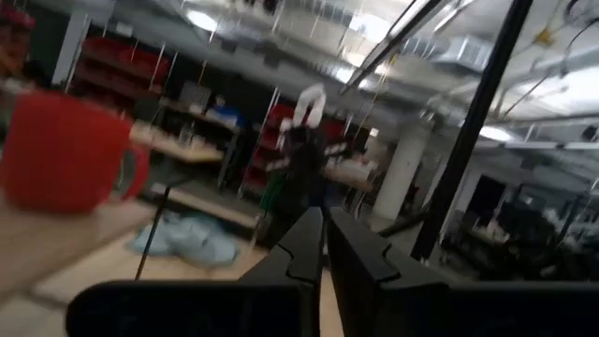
(1) In the left-right direction, how far is the handle at pixel column 140, row 153 from the fingers?
Options: right: 15.4 cm | left: 15.4 cm
Solution: left: 15.4 cm
(2) teleop check: sideways distance from claw to the red mug?
Options: right: 19.8 cm | left: 19.8 cm
Solution: left: 19.8 cm
(3) Along the direction of approach, how far does the handle at pixel column 140, row 153 lie ahead of the tips?
Options: 72.8 cm | 34.2 cm | 16.1 cm
Solution: 16.1 cm
(4) What's the camera depth reading for the red mug?
Options: 7.2 cm | 13.1 cm | 24.0 cm | 3.9 cm
Solution: 24.0 cm
